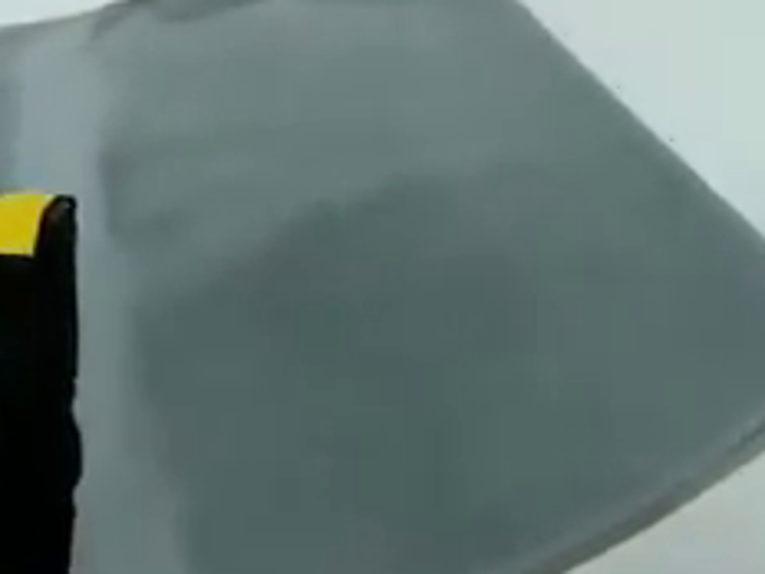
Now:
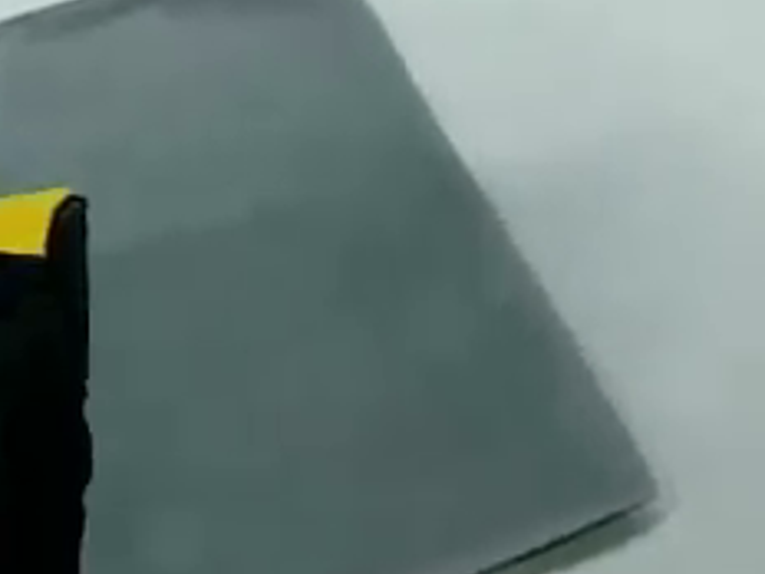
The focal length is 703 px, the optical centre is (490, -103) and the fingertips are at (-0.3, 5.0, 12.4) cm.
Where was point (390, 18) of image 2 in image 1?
[537, 9]
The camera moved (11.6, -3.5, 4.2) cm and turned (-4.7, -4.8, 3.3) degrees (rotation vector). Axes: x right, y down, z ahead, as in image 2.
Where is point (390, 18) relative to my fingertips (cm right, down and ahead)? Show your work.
Match in image 1: (537, 9)
Lens distortion: small
Without the rotation = (537, 9) rotated by (4.7, 4.8, -3.3) degrees = (601, -53)
Parallax in x = 601 - 390 = 211 px
Pixels from centre = 601 - 490 = 111 px
Depth = (focal length * move right - pixels from centre * move ahead) / parallax = (703 * 11.6 - 111 * 4.2) / 211 = (8154.8 - 466.2) / 211 = 7688.6 / 211 = 36.4 cm
Right of the camera = (x - centre x) * depth / focal length = (390 - 490) * 36.4 / 703 = -5.2 cm
Down from the camera = (y - centre y) * depth / focal length = (18 - (-103)) * 36.4 / 703 = 6.3 cm
From the fingertips = (right, down, depth) - fingertips = (-5.2, 6.3, 36.4) - (-0.3, 5.0, 12.4) = (-4.9, 1.3, 24.0) cm
Between the fingers? no
